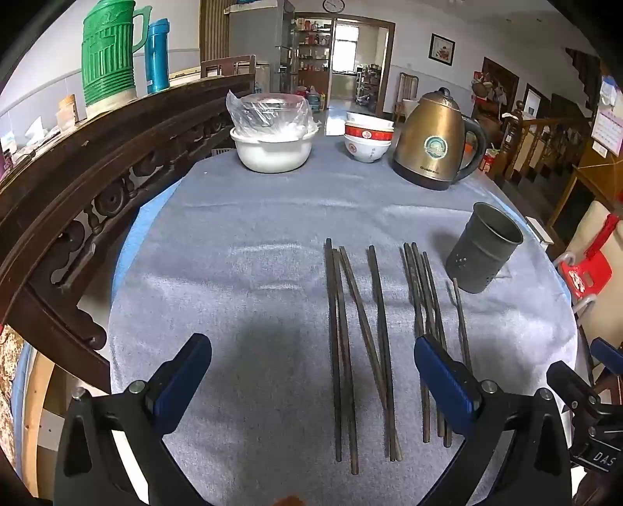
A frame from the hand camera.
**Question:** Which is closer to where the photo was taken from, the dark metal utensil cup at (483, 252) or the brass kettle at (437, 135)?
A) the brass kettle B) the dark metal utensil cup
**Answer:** B

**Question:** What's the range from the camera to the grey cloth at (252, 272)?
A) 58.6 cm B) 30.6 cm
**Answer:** B

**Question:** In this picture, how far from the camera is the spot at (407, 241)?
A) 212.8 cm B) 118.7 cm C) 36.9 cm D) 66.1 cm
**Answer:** C

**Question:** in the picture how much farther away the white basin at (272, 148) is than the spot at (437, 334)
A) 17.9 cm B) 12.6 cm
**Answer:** A

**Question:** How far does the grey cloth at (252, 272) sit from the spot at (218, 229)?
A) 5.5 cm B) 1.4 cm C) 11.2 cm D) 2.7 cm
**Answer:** C

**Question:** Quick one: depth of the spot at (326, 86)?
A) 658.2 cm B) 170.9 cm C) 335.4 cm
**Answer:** C

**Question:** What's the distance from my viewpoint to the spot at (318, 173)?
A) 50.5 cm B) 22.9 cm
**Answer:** A

